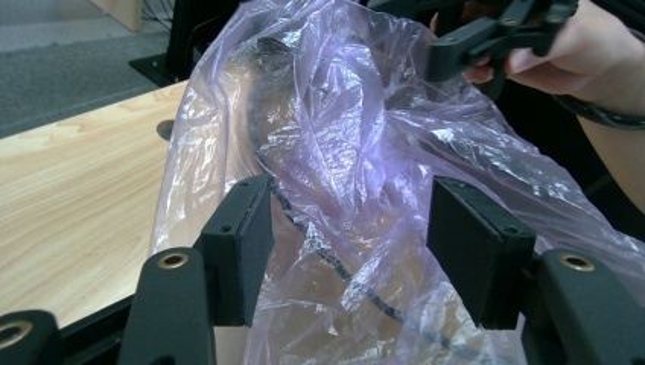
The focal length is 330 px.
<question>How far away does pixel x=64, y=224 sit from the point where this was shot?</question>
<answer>32.0cm.</answer>
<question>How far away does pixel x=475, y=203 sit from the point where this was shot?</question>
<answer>8.0cm.</answer>
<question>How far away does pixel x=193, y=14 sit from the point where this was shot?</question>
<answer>143.2cm.</answer>
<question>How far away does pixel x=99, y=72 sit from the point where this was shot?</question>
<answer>141.3cm.</answer>
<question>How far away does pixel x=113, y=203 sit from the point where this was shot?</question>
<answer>35.5cm.</answer>
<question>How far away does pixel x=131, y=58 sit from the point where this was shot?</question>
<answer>156.1cm.</answer>
